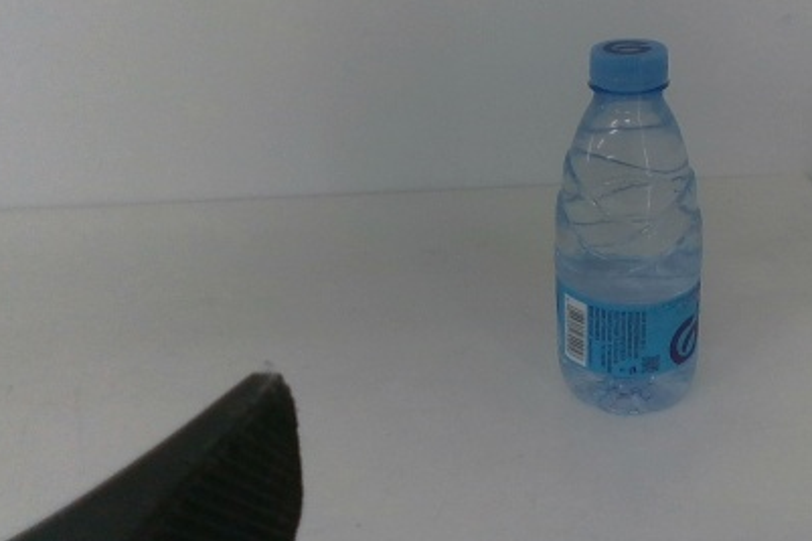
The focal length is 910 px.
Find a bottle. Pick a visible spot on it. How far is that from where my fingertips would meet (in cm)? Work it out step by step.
Where the fingertips would meet: pixel (579, 442), depth ≈ 11.9 cm
Bottle: pixel (630, 246), depth ≈ 39.0 cm
Forward = object depth - fingertip depth = 39.0 - 11.9 = 27.1 cm
Right of the fingertips ≈ 3.7 cm
Down from the fingertips ≈ -1.1 cm
Distance = sqrt(forward^2 + right^2 + down^2) = sqrt(27.1^2 + 3.7^2 + (-1.1)^2) = 27.4 cm
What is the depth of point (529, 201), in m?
0.638
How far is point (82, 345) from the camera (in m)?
0.484
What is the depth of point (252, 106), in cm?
62.5
